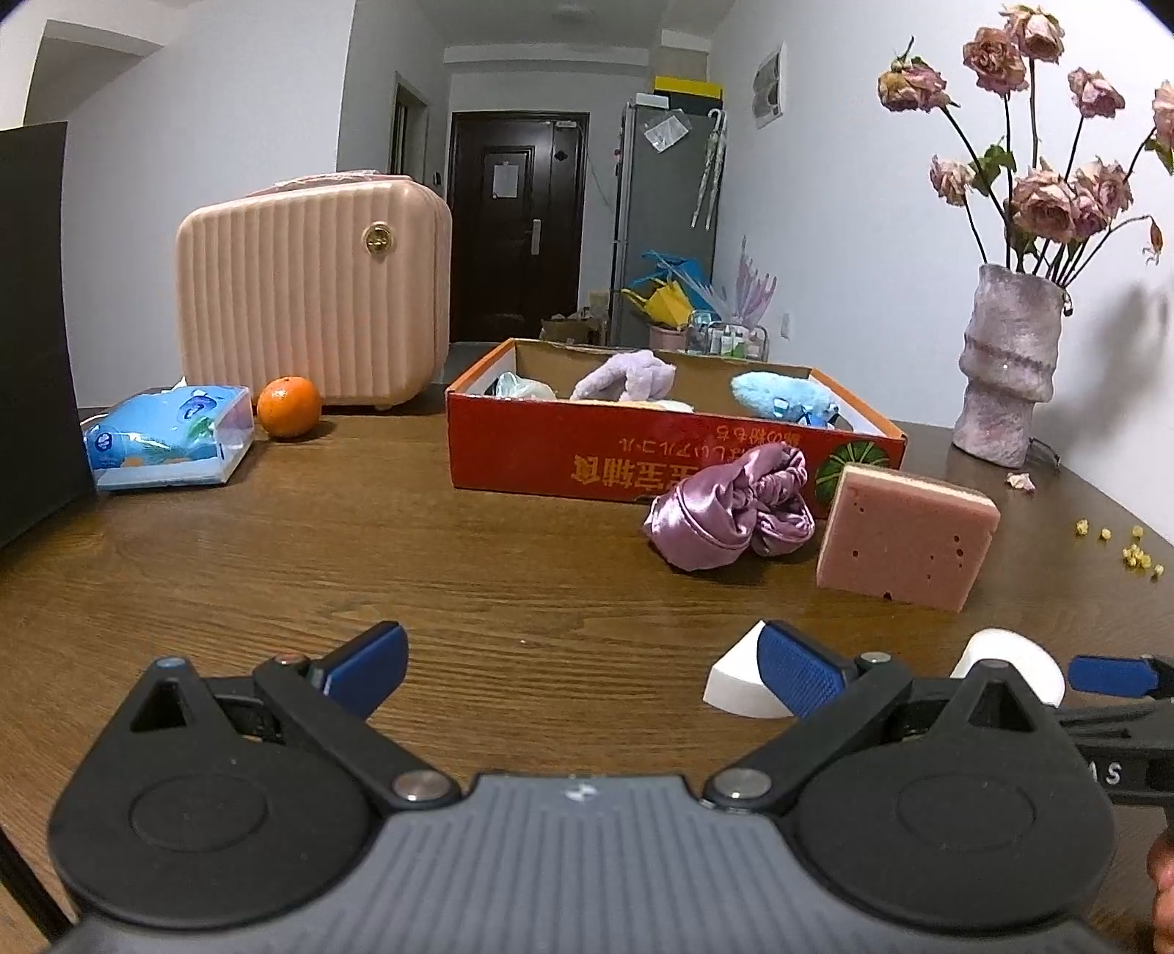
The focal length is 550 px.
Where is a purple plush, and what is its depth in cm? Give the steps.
Pixel: (629, 376)
Edges: (586, 375), (674, 375)
Size in pixels = 674 - 586 = 88 px
Actual size: about 7.6 cm
Distance = focal length * actual size / size in pixels = 550 * 7.6 / 88 = 47.5 cm
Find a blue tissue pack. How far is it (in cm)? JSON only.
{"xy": [181, 435], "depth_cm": 33.7}
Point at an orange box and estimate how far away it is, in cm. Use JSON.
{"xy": [548, 448], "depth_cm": 36.8}
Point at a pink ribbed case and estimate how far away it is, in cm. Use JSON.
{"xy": [287, 282], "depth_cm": 46.1}
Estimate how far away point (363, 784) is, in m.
0.06
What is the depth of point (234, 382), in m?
0.50
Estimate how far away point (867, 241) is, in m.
1.23
